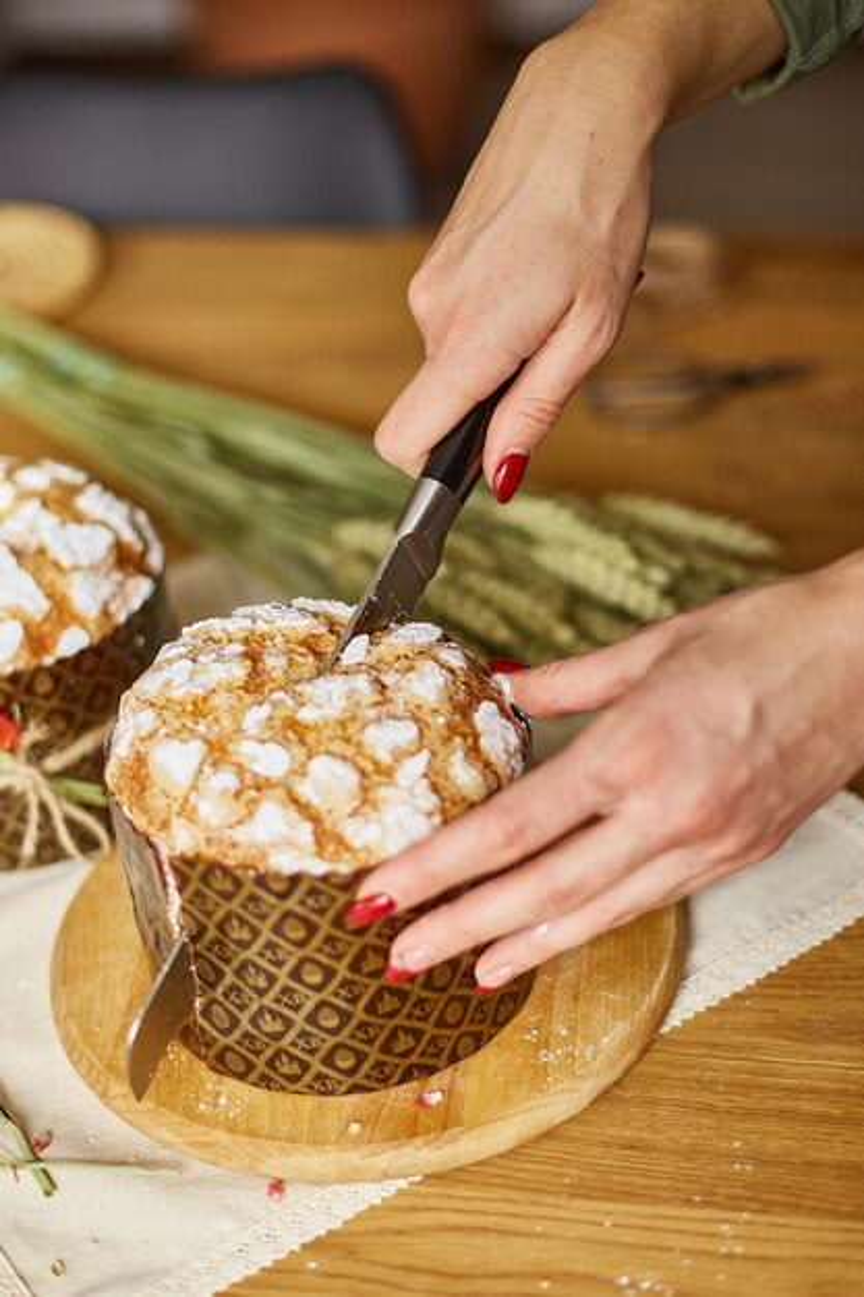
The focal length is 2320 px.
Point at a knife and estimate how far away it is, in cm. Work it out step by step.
Pixel: (423, 525)
Endpoints: (330, 670), (521, 367)
Span in the image = sqrt((521 - 330)**2 + (670 - 367)**2) = 358 px
Actual span ~ 13.6 cm
Depth = focal length * actual span / span in the image = 2320 * 13.6 / 358 = 88.1 cm
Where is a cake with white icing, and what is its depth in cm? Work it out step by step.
Pixel: (301, 836)
Endpoints: (289, 603), (322, 1092)
Span in the image = sqrt((322 - 289)**2 + (1092 - 603)**2) = 490 px
Actual span ~ 17.1 cm
Depth = focal length * actual span / span in the image = 2320 * 17.1 / 490 = 81.0 cm
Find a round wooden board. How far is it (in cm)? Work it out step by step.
Pixel: (382, 1126)
Endpoints: (71, 1057), (637, 1057)
Span in the image = 637 - 71 = 566 px
Actual span ~ 20.4 cm
Depth = focal length * actual span / span in the image = 2320 * 20.4 / 566 = 83.6 cm
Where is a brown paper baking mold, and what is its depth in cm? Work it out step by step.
Pixel: (303, 978)
Endpoints: (133, 896), (473, 1053)
Span in the image = sqrt((473 - 133)**2 + (1053 - 896)**2) = 374 px
Actual span ~ 13.1 cm
Depth = focal length * actual span / span in the image = 2320 * 13.1 / 374 = 81.3 cm
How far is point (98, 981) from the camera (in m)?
0.888
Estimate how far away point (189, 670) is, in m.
0.844
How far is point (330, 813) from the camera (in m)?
0.788
